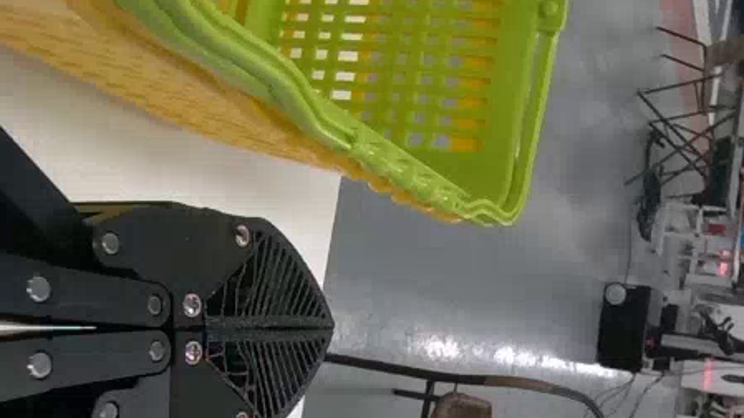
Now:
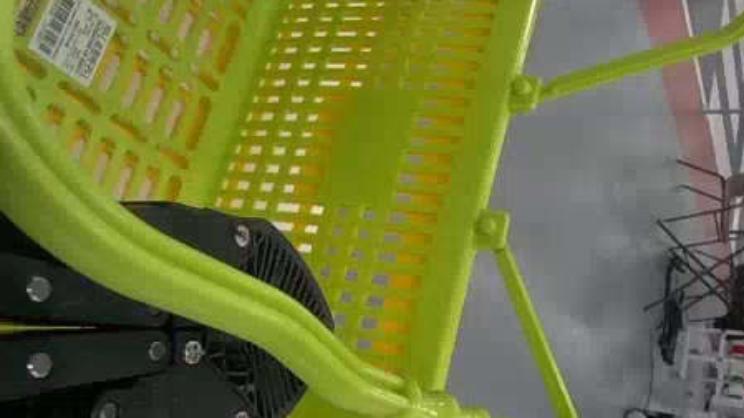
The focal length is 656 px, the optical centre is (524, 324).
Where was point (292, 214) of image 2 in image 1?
[362, 8]
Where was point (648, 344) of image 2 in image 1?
[627, 219]
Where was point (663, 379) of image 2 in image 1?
[641, 254]
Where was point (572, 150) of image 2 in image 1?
hidden
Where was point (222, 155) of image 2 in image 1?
out of view
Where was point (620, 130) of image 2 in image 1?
out of view
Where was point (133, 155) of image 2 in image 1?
out of view
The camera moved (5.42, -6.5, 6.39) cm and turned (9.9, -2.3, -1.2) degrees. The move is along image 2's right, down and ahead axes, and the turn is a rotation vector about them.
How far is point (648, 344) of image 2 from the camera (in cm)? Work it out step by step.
Match in image 1: (627, 219)
Lens distortion: small
Corrected for the turn = (627, 219) rotated by (-9.9, 2.3, 1.2) degrees = (654, 335)
Parallax in y = 335 - 344 = -9 px, too small to triangulate
Depth by eye: about 488.5 cm
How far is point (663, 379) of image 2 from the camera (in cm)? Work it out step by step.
Match in image 1: (641, 254)
Lens distortion: small
Corrected for the turn = (641, 254) rotated by (-9.9, 2.3, 1.2) degrees = (668, 370)
Parallax in y = 370 - 379 = -9 px, too small to triangulate
Depth by eye: about 542.2 cm
